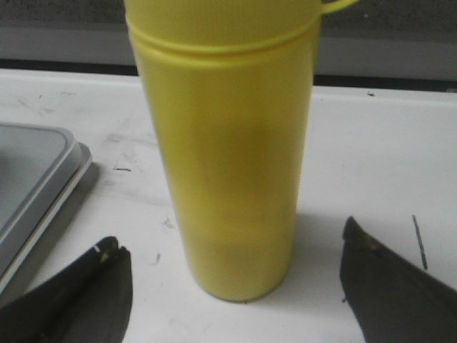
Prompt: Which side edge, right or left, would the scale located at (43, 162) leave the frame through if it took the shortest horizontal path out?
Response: Left.

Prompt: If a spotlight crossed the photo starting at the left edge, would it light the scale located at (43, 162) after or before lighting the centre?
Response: Before.

